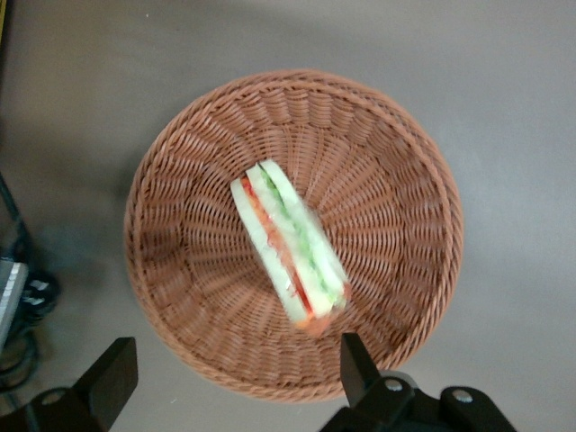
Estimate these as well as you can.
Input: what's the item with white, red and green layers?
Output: It's a sandwich, possibly a toy one.
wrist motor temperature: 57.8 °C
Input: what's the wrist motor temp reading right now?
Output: The wrist motor is reading 57.8 °C.
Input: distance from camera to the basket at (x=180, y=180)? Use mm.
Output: It's 328 millimeters away.
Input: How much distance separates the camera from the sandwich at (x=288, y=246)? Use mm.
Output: Roughly 256 millimeters from the viewpoint.
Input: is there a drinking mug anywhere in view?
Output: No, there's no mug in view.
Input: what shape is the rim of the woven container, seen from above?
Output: Roughly circular
